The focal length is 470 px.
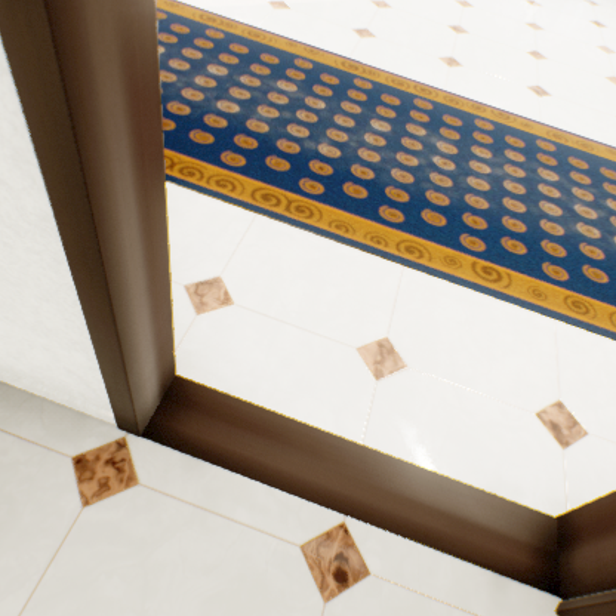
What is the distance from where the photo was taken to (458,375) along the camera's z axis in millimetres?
1949

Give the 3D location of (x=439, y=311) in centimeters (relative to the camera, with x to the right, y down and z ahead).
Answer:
(59, 1, 213)

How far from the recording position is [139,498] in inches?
57.9

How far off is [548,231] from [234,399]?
6.54 feet

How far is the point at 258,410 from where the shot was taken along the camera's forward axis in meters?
1.70

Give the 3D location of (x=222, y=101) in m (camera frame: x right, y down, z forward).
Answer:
(-0.51, -1.25, 2.79)

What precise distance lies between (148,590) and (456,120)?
10.2 feet

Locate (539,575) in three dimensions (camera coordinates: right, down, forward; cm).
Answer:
(73, 84, 155)

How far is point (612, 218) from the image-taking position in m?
2.82

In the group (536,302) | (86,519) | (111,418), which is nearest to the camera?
(86,519)

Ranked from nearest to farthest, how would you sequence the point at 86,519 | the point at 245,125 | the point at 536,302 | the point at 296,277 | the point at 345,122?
the point at 86,519, the point at 296,277, the point at 536,302, the point at 245,125, the point at 345,122

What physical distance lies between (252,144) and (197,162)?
352 millimetres

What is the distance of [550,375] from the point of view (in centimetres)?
204

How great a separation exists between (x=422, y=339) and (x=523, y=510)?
708 mm

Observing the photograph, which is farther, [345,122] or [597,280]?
[345,122]

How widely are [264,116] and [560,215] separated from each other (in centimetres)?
184

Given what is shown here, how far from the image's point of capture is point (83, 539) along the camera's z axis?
138 centimetres

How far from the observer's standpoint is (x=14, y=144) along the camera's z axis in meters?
0.75

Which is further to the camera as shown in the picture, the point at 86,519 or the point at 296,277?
the point at 296,277

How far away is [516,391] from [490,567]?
69cm

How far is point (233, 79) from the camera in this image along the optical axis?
2.96 metres

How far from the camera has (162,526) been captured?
144 cm
